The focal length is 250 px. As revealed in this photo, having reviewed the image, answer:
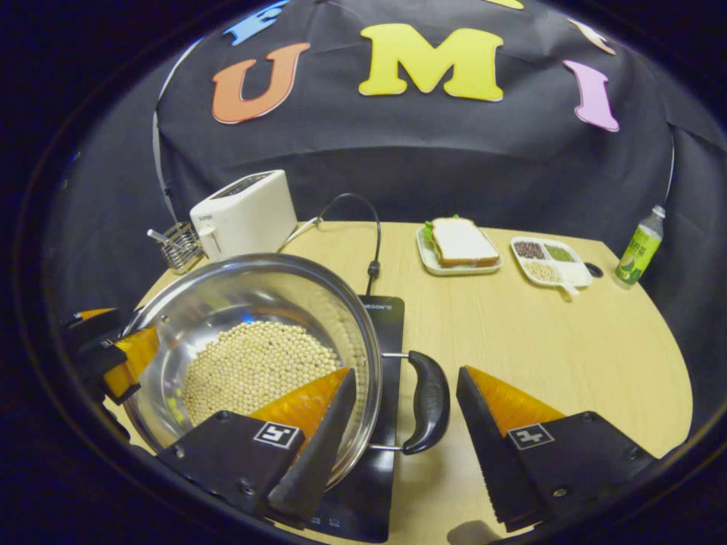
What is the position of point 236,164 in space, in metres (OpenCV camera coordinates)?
(-0.384, -0.349, 0.576)

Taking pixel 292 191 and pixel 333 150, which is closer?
pixel 333 150

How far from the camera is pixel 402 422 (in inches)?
7.85

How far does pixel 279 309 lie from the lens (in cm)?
26.0

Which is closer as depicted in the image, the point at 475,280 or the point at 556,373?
the point at 556,373

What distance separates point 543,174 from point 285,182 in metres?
0.671

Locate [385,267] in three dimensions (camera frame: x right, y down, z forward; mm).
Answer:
(39, -10, 430)

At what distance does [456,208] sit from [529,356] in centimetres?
49.7

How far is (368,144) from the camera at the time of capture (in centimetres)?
53.6

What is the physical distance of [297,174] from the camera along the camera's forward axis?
602 mm

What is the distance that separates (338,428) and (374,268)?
316 millimetres

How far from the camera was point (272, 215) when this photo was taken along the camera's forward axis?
45.4 centimetres

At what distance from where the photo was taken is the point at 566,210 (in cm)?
53.6

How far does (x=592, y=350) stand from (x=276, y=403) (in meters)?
0.400

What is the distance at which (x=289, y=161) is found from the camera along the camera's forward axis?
0.580 metres

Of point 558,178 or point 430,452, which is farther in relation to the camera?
point 558,178

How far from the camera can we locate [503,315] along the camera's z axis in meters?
0.313

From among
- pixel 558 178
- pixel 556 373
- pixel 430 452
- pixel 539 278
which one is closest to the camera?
pixel 430 452

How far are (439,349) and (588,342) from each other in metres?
0.244

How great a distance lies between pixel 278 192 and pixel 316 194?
0.187 meters

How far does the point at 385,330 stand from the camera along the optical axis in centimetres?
26.2

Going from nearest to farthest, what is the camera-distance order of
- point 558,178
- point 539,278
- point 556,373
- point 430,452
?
point 430,452 < point 556,373 < point 539,278 < point 558,178

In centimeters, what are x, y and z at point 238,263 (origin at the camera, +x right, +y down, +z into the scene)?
(-14.1, -1.3, 24.9)
